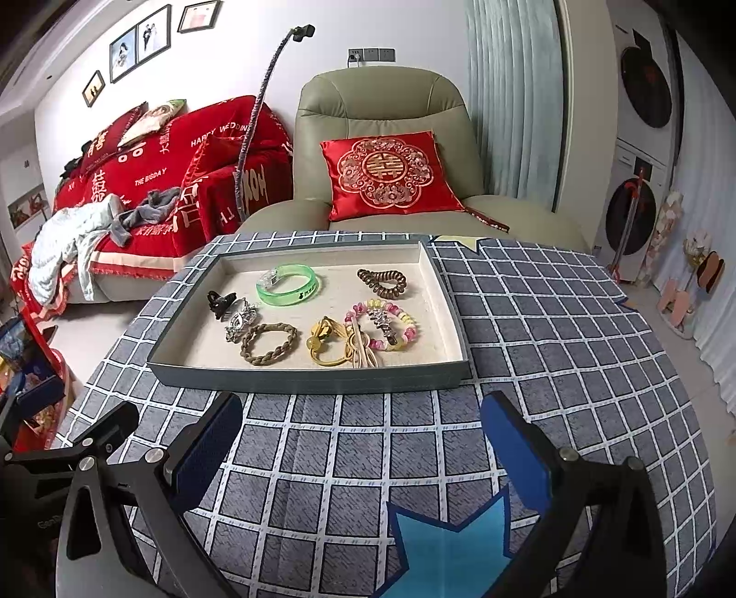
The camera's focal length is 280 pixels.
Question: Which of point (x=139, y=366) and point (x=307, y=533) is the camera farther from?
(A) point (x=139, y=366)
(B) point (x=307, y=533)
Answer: A

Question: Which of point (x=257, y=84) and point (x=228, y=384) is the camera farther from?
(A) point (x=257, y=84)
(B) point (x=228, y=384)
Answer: A

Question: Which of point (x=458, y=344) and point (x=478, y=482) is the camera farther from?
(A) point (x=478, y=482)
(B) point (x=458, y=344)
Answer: B

